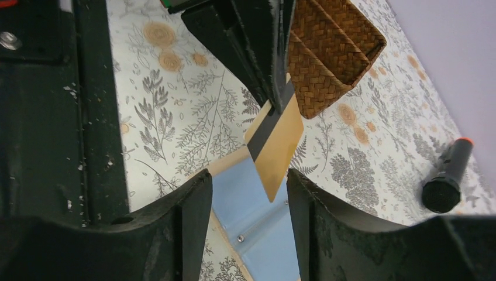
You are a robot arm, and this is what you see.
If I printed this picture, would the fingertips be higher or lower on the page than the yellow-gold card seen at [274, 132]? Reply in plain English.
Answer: The fingertips are lower in the picture.
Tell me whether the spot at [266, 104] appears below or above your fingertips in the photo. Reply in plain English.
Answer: The spot at [266, 104] appears above the fingertips in the photo.
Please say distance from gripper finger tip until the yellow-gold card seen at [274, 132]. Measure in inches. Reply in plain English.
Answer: The yellow-gold card seen at [274, 132] is 1.4 inches away.
